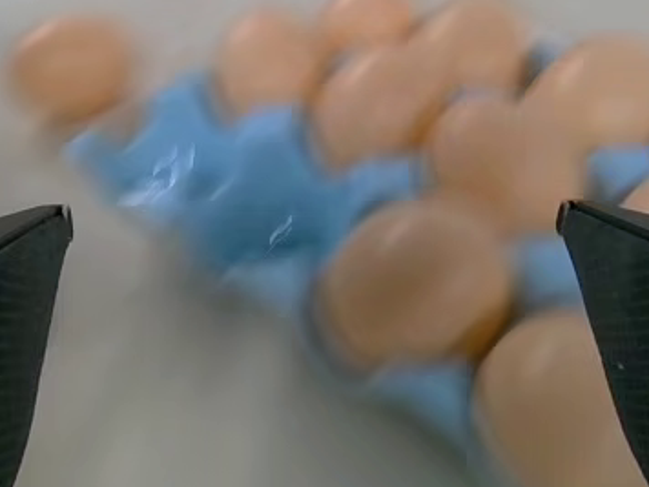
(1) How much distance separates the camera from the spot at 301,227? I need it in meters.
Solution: 0.212 meters.
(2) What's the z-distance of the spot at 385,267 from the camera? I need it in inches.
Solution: 6.4 inches.
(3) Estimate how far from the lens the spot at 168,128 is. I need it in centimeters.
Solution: 23.5 centimeters.
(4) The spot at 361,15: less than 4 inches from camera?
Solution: No.
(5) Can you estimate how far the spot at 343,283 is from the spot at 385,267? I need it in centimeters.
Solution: 1.1 centimeters.
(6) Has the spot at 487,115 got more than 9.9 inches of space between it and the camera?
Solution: No.
